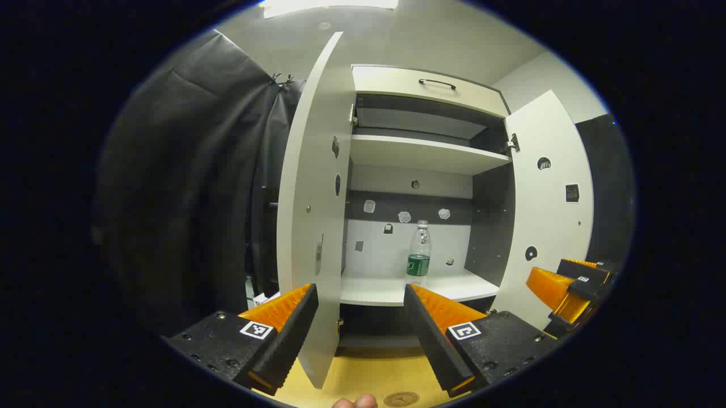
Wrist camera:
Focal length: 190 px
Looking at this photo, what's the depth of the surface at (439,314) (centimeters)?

8.7 centimeters

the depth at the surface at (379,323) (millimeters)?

500 millimeters

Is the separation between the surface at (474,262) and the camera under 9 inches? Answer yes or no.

No

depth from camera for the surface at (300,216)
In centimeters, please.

15.9 centimeters

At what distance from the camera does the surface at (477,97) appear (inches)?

15.4 inches

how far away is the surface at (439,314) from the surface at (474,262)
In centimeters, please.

62.8 centimeters

